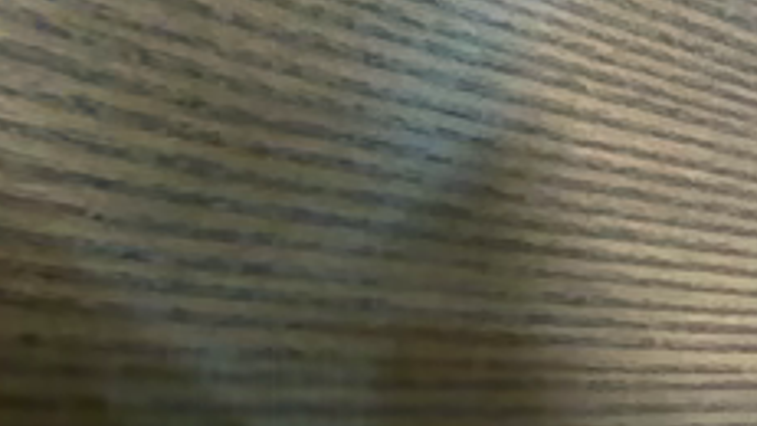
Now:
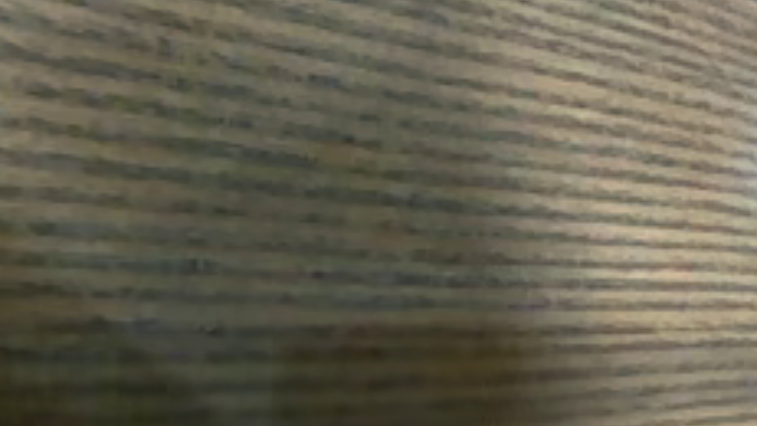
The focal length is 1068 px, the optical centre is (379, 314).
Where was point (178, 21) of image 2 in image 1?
[371, 89]
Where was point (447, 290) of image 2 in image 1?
[569, 329]
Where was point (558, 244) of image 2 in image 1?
[665, 289]
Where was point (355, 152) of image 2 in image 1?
[503, 205]
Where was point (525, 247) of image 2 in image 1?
[636, 291]
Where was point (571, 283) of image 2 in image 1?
[674, 325]
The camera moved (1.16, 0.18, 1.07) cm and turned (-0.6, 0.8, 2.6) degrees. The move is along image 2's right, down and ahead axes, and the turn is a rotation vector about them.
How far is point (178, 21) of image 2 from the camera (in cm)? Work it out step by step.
Match in image 1: (371, 89)
Lens distortion: small
Without the rotation = (371, 89) rotated by (0.6, -0.8, -2.6) degrees = (346, 78)
Disparity in x = 346 - 178 = 168 px
Pixels from centre = 346 - 379 = -33 px
Depth = (focal length × move right - pixels from centre × move ahead) / disparity = (1068 × 1.16 - (-33) × 1.07) / 168 = (1238.88 - (-35.31)) / 168 = 1274.19 / 168 = 7.6 cm
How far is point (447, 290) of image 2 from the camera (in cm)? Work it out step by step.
Match in image 1: (569, 329)
Lens distortion: small
Without the rotation = (569, 329) rotated by (0.6, -0.8, -2.6) degrees = (554, 310)
Disparity in x = 554 - 447 = 107 px
Pixels from centre = 554 - 379 = 175 px
Depth = (focal length × move right - pixels from centre × move ahead) / disparity = (1068 × 1.16 - 175 × 1.07) / 107 = (1238.88 - 187.25) / 107 = 1051.63 / 107 = 9.8 cm
